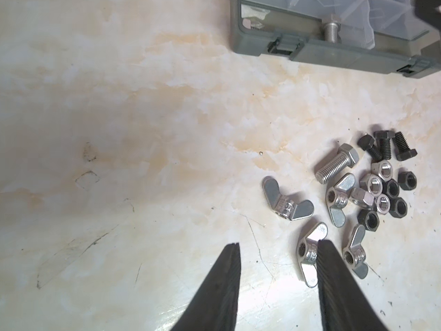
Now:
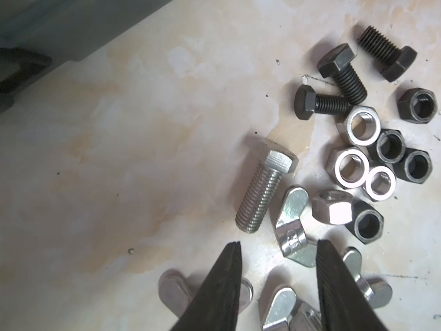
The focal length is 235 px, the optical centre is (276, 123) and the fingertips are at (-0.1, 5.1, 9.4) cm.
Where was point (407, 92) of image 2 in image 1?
[404, 172]
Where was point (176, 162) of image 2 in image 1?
[301, 128]
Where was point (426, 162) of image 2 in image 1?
[405, 208]
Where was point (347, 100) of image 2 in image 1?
[381, 155]
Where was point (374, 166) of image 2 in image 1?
[383, 193]
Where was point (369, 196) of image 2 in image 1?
[376, 206]
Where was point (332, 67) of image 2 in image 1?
[381, 135]
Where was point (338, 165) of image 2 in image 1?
[370, 179]
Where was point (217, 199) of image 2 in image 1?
[309, 158]
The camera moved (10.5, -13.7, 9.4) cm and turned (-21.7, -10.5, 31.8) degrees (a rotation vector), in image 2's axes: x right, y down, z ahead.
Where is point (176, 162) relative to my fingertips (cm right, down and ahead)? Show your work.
Same point in image 1: (301, 128)
Lens distortion: small
Without the rotation = (301, 128) rotated by (21.7, 10.5, -31.8) degrees = (320, 9)
Shift in y = 9 - 162 = -153 px
Pixels from centre = 9 - 123 = -114 px
Depth = (focal length * move down - pixels from centre * move ahead) / shift = (235 * (-13.7) - (-114) * 9.4) / (-153) = (-3219.5 - (-1071.6)) / (-153) = -2147.9 / (-153) = 14.0 cm
Right of the camera = (x - centre x) * depth / focal length = (176 - 276) * 14.0 / 235 = -6.0 cm
Down from the camera = (y - centre y) * depth / focal length = (162 - 123) * 14.0 / 235 = 2.3 cm
Offset = (right, down, depth) - fingertips = (-6.0, 2.3, 14.0) - (-0.1, 5.1, 9.4) = (-5.9, -2.8, 4.6) cm
Between the fingers? no
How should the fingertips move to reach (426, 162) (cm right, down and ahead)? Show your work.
Same point in image 1: (405, 208)
Lens distortion: small
Without the rotation = (405, 208) rotated by (21.7, 10.5, -31.8) degrees = (470, 22)
Shift in y = 22 - 162 = -140 px
Pixels from centre = 22 - 123 = -101 px
Depth = (focal length * move down - pixels from centre * move ahead) / shift = (235 * (-13.7) - (-101) * 9.4) / (-140) = (-3219.5 - (-949.4)) / (-140) = -2270.1 / (-140) = 16.2 cm
Right of the camera: about 10.4 cm
Down from the camera: about 2.5 cm
Offset = (right, down, depth) - fingertips = (10.4, 2.5, 16.2) - (-0.1, 5.1, 9.4) = (10.5, -2.6, 6.8) cm
Between the fingers? no
